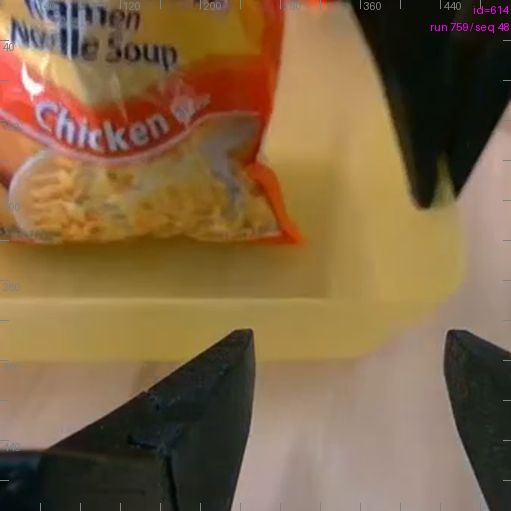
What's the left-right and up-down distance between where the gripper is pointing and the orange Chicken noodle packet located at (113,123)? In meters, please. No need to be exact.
Left 0.07 m / up 0.04 m
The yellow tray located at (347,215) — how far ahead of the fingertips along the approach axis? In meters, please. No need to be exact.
0.13 m
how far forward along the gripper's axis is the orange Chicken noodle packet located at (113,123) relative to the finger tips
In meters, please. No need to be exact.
0.07 m
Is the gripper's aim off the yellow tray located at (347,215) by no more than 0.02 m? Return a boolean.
True
